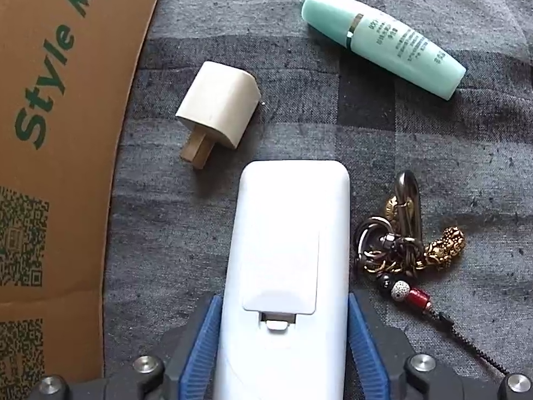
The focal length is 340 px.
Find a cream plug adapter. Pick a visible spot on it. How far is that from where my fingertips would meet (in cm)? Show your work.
Where the fingertips would meet: pixel (287, 305), depth: about 12.9 cm
Cream plug adapter: pixel (220, 104), depth: about 13.0 cm
Forward = object depth - fingertip depth = 13.0 - 12.9 = 0.1 cm
Right of the fingertips: about -2.7 cm
Down from the fingertips: about -8.0 cm
Distance = sqrt(forward^2 + right^2 + down^2) = sqrt(0.1^2 + (-2.7)^2 + (-8.0)^2) = 8.4 cm
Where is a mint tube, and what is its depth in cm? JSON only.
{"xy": [384, 44], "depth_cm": 13.6}
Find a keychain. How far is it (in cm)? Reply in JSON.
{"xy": [406, 238], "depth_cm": 12.9}
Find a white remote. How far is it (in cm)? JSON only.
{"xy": [286, 325], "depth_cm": 10.1}
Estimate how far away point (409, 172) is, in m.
0.139
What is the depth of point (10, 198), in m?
0.082
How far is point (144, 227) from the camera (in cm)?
14.5
